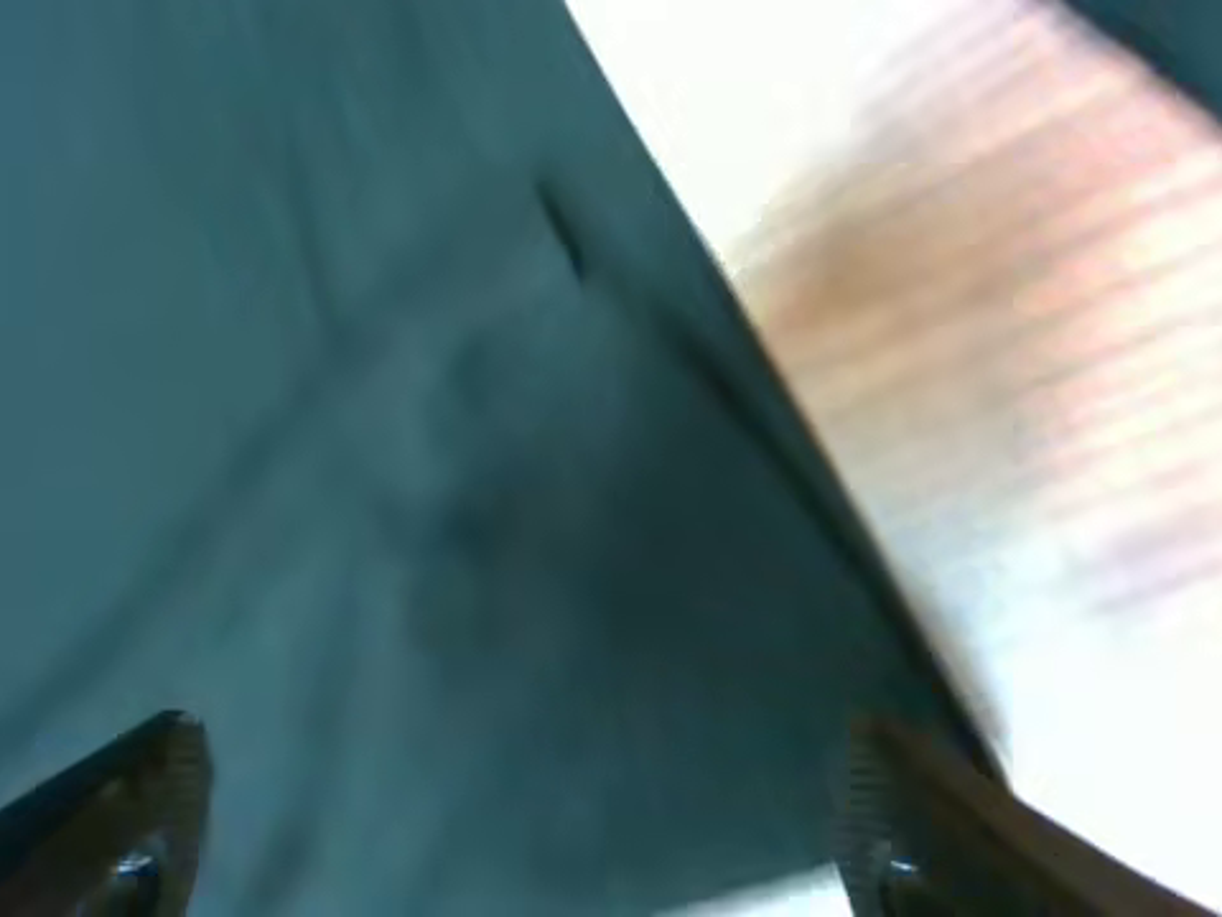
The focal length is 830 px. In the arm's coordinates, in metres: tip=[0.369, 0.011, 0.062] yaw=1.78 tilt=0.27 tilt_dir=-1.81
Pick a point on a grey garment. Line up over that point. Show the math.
Grey garment: pixel (250, 411)
Spot straight below the gripper: (607, 527)
Offset right in the picture ≈ -0.077 m
Offset up in the picture ≈ 0.016 m
Picture right, in the arm's axes = (cos(yaw), sin(yaw)) = (cos(1.78), sin(1.78)) = (-0.208, 0.978)
Picture up, in the arm's axes = (-sin(yaw), cos(yaw)) = (-0.978, -0.208)
Move = offset right × picture right + offset up × picture up = -0.077 × (-0.208, 0.978) + 0.016 × (-0.978, -0.208) = (0.000, -0.079) m
New position = tip + move = (0.369, 0.011) + (0.000, -0.079) = (0.369, -0.068) m
Length of the move = √(0.000² + (-0.079)²) = 0.079 m
Lined up to begin with (within 0.02 m)? 0.079 ≥ 0.02, so no
